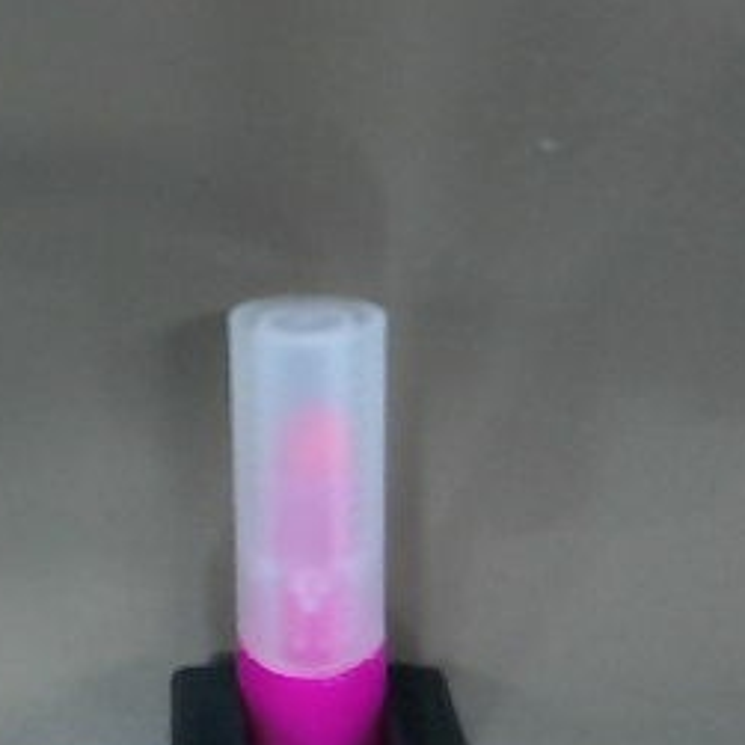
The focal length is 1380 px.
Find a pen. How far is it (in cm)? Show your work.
Pixel: (307, 351)
Endpoints: (238, 632), (384, 632)
Size in pixels = 384 − 238 = 146 px
Actual size ≈ 1.5 cm
Depth = focal length × actual size / size in pixels = 1380 × 1.5 / 146 = 14.2 cm
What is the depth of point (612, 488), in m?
0.147
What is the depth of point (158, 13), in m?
0.143
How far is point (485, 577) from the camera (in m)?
0.152
